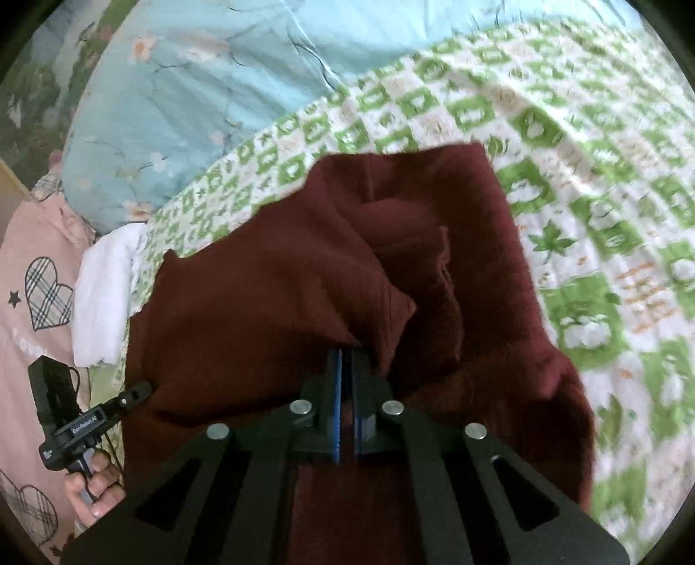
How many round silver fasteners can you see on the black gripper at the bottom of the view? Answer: Four fasteners
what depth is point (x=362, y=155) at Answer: Approx. 20.9 cm.
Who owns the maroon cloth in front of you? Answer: I can't tell who owns it from the photo.
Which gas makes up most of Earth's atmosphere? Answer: Nitrogen
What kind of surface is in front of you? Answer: It is a surface covered with a green and white patterned sheet, like a bed.
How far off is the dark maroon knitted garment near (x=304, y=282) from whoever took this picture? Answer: Approx. 14.5 cm.
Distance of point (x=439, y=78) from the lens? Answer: Approx. 20.3 cm.
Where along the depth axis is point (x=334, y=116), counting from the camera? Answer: Approx. 27.4 cm.
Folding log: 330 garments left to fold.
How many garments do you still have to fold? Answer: There are 330 garments left to fold.
